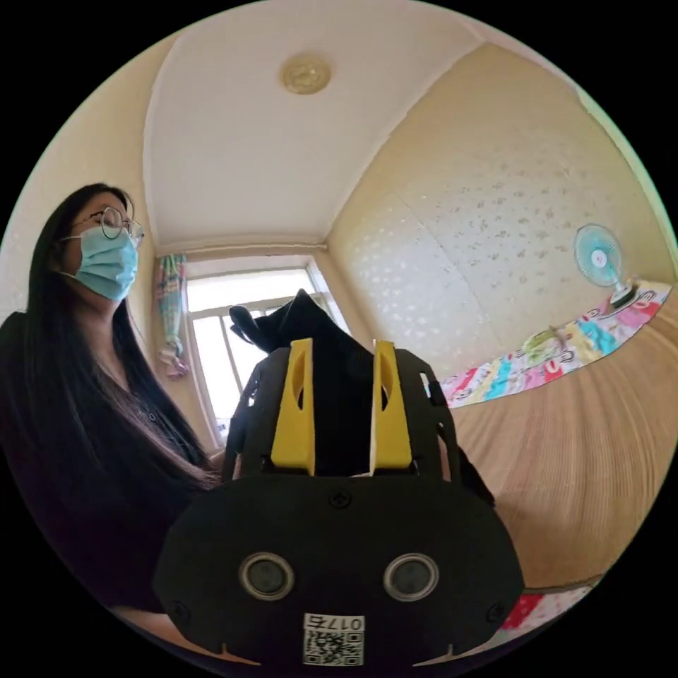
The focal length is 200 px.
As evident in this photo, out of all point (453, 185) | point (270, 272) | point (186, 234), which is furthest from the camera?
point (270, 272)

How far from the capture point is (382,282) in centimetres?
227.6

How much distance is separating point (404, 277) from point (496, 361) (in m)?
1.247

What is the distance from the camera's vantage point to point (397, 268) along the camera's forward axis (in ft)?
6.669

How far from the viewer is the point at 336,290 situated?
108.15 inches

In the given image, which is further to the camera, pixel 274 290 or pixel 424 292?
pixel 274 290

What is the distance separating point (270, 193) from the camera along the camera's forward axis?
184.4 cm

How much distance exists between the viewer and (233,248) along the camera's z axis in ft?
7.357

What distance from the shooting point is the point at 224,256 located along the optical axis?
2.154m

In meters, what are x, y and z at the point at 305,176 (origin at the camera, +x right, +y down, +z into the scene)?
(-0.405, -1.957, 1.772)

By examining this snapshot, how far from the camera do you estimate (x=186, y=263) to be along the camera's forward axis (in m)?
1.859

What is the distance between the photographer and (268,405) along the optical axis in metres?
0.076

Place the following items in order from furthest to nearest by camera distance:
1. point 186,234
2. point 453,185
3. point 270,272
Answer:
point 270,272 → point 186,234 → point 453,185

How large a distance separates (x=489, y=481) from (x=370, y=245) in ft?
8.160

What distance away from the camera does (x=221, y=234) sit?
6.815 feet

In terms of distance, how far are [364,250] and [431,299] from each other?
1.115m

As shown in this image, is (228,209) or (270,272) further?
(270,272)

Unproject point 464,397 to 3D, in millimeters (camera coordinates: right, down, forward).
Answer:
(788, 329, 1094)

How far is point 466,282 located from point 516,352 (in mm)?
727

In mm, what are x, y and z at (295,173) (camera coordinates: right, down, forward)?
(-505, -1933, 1690)

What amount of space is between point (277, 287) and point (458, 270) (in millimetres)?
2242

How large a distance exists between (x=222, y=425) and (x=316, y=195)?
288.1 centimetres
